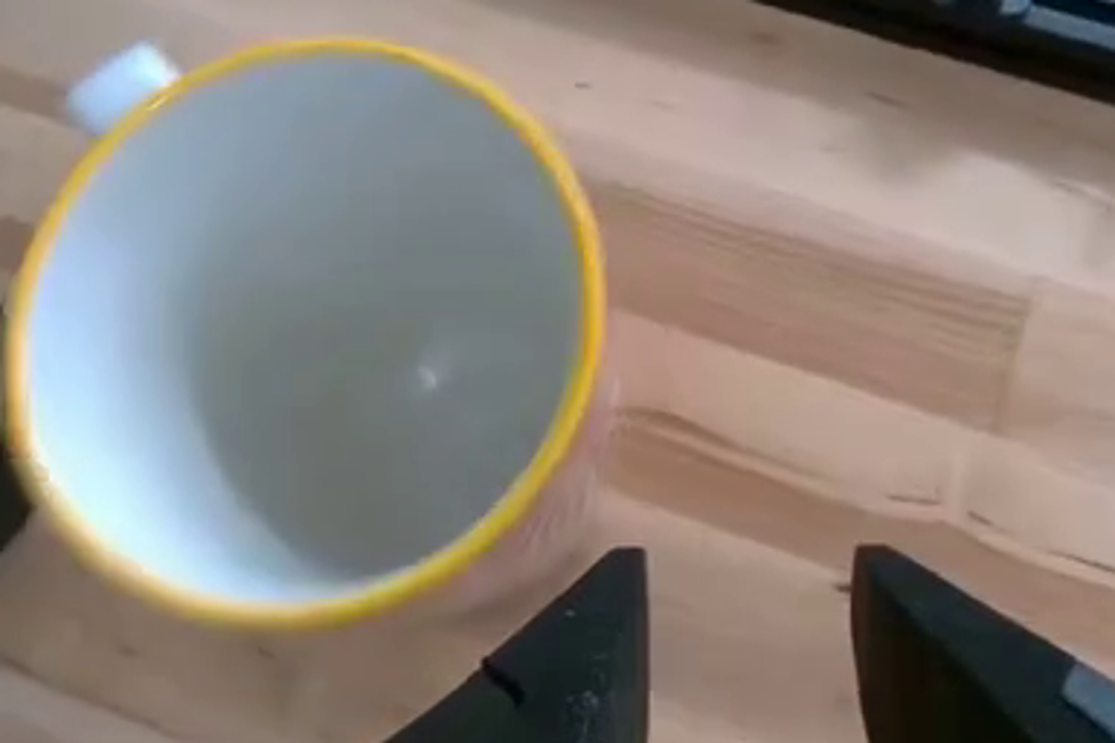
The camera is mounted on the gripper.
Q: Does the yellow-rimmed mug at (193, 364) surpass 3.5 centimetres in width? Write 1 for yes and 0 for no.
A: 1
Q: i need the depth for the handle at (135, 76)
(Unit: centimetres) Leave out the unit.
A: 15.4
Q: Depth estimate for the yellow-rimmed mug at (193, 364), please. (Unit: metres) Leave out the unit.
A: 0.155
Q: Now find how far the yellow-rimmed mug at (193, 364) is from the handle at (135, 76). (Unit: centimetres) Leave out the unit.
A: 4.8
